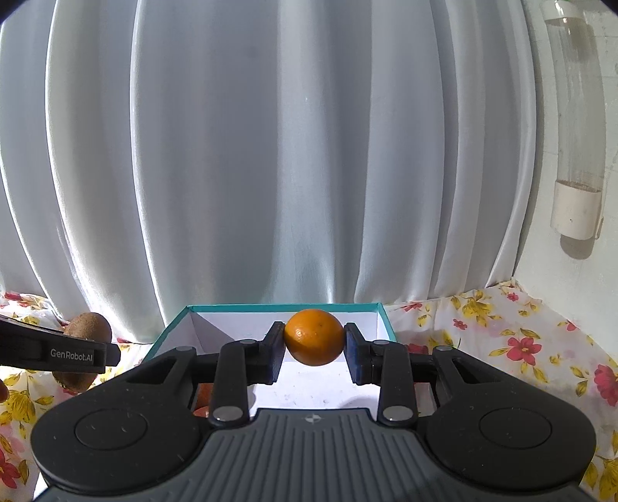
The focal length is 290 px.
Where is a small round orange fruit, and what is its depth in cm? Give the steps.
Position in the image: (314, 335)
Opposite edges: (299, 311), (329, 362)
Size in pixels = √((329 − 299)² + (362 − 311)²) = 59 px
Actual size ≈ 2.8 cm
Depth = focal length × actual size ÷ size in pixels = 290 × 2.8 ÷ 59 = 13.8 cm
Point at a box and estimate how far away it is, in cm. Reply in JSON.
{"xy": [202, 326], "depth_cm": 41.8}
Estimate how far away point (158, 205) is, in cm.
36.7
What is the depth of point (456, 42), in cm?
31.6
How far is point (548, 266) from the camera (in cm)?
44.5
